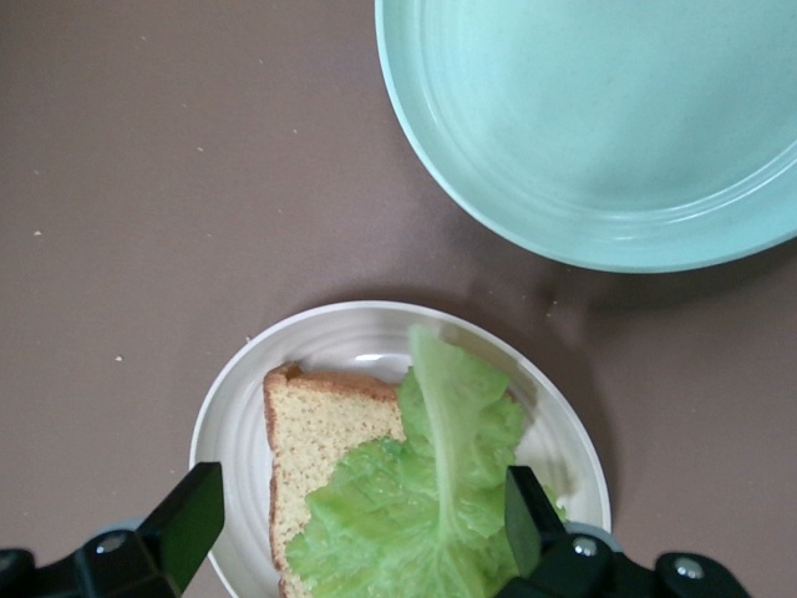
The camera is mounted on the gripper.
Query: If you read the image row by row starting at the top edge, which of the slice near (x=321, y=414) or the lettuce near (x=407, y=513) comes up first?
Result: the slice
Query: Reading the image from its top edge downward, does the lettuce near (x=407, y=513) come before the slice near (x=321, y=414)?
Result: no
